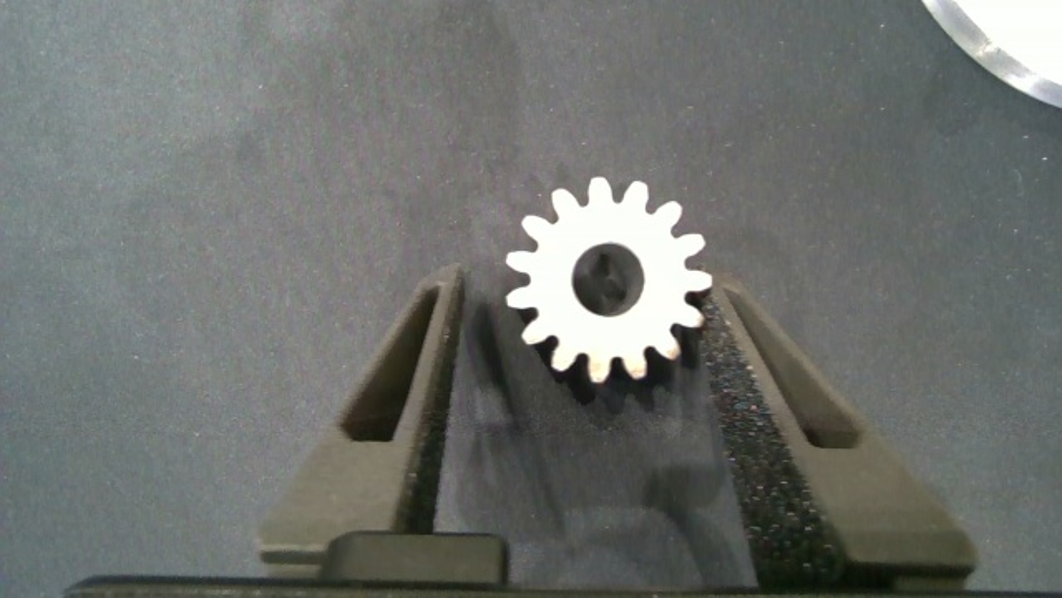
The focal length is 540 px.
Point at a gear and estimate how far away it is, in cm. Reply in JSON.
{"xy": [614, 281], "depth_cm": 13.2}
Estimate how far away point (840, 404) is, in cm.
8.5
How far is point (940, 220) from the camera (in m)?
0.140
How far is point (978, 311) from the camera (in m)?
0.139
